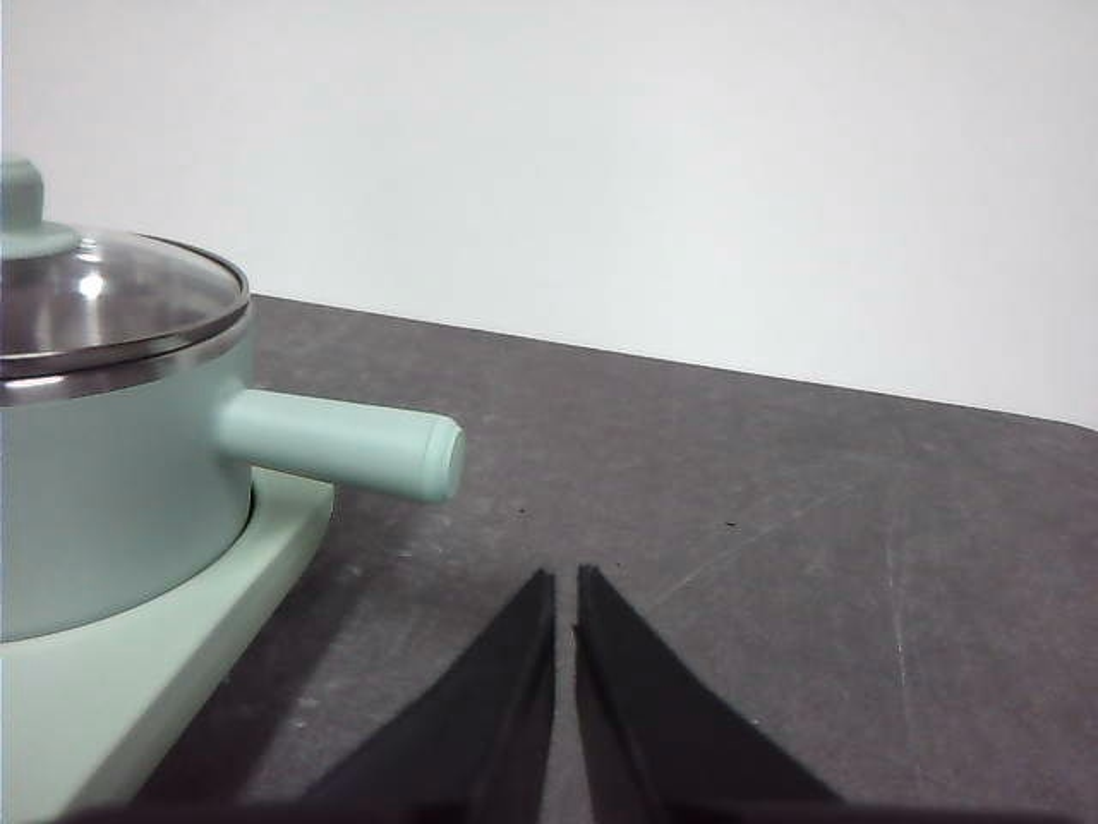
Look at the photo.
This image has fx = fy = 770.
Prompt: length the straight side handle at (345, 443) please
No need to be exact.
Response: 8 cm, roughly.

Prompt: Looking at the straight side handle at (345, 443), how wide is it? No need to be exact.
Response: Around 3 cm, I'd say.

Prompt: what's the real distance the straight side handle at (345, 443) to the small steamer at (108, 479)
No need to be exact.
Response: About 7 cm, straight-line.

